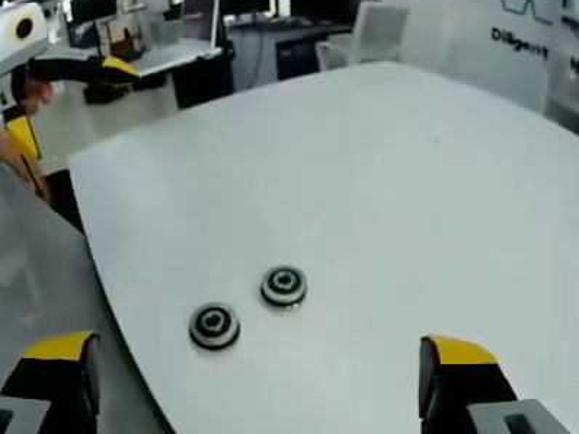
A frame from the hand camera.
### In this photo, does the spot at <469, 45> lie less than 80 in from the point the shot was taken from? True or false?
True

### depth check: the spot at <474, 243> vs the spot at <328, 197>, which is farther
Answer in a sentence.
The spot at <328, 197> is more distant.

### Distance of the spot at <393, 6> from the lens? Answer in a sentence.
Its depth is about 56.0 in.

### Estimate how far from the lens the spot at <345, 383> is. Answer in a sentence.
The spot at <345, 383> sits about 8.7 in away.

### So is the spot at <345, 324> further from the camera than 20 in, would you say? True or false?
False

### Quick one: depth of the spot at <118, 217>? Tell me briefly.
Maybe 14.7 in.

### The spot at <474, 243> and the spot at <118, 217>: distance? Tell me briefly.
Around 18.4 in.

